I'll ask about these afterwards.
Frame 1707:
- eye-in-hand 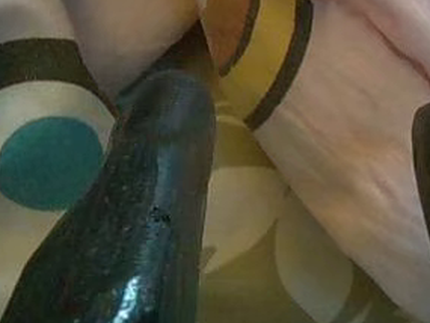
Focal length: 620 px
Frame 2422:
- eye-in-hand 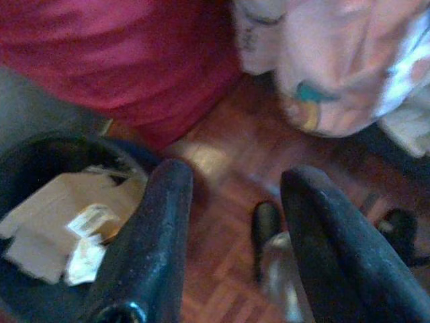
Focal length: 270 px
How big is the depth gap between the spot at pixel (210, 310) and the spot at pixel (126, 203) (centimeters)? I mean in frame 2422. 16.0 cm
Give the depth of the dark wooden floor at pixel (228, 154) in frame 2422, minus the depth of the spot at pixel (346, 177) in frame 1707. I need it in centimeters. 49.0 cm
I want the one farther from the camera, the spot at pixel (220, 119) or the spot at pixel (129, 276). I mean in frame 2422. the spot at pixel (220, 119)
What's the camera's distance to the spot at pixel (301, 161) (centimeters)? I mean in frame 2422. 62.3 cm
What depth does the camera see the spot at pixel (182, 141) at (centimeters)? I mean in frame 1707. 8.3 cm
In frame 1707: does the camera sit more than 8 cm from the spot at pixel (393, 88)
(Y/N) Y
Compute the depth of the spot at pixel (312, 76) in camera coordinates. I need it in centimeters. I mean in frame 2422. 27.2 cm
